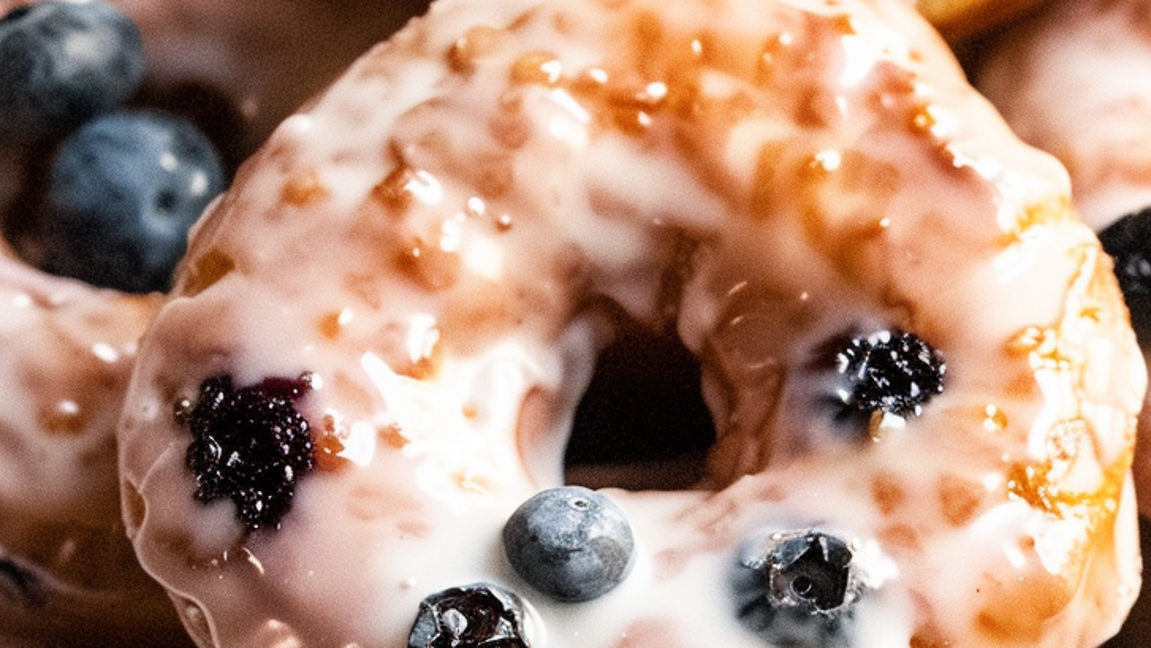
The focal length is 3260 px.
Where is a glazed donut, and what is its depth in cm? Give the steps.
Position in the image: (754, 544)
Edge pixels: (124, 466), (1137, 382)
Span in pixels = sqrt((1137 - 124)**2 + (466 - 382)**2) = 1016 px
Actual span ~ 7.8 cm
Depth = focal length * actual span / span in pixels = 3260 * 7.8 / 1016 = 25.0 cm
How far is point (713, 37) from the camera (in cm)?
25.9
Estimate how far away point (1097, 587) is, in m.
0.25
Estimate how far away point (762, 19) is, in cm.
26.0
